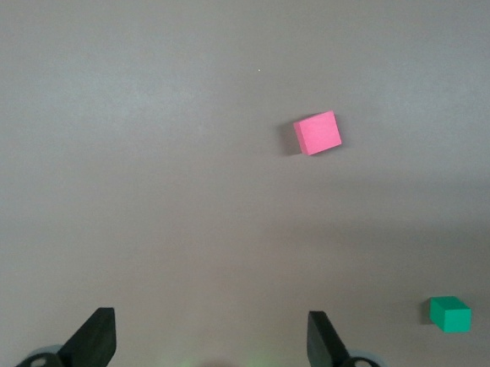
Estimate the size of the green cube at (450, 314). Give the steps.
True size ≈ 7.0 cm
Edges: (450, 296), (450, 331)
Size in pixels = 331 − 296 = 35 px
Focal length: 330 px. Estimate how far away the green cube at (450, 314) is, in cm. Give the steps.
Distance = focal length × true size / size in pixels = 330 × 7.0 / 35 = 66.0 cm
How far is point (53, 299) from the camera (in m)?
0.704
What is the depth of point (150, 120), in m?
0.614
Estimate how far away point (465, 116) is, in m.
0.594
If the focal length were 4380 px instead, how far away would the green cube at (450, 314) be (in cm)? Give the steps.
Distance = focal length × true size / size in pixels = 4380 × 7.0 / 35 = 876.0 cm
